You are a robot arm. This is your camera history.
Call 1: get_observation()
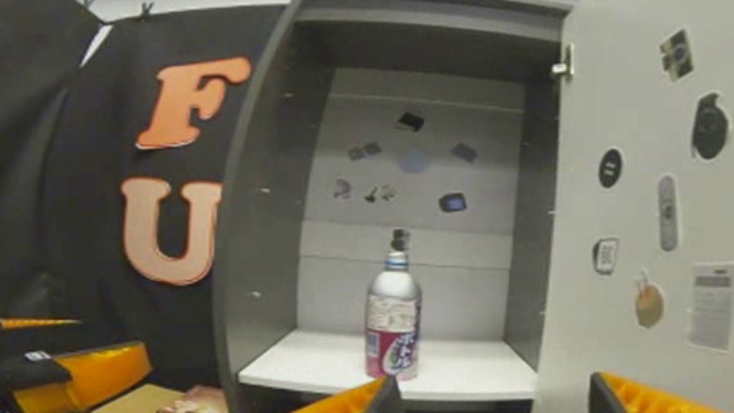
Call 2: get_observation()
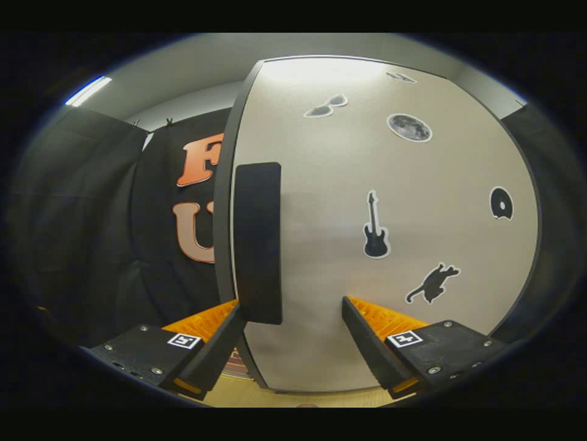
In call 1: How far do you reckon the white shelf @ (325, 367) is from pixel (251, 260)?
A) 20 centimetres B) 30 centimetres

A

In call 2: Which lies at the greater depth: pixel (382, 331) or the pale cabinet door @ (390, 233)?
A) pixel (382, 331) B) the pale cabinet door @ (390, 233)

B

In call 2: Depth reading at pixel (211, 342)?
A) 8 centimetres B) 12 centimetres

A

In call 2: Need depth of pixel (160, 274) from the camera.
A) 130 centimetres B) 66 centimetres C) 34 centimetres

B

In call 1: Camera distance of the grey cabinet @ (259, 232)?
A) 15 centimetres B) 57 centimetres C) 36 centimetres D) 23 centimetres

B

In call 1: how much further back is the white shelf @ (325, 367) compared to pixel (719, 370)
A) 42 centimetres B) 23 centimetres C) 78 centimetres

A

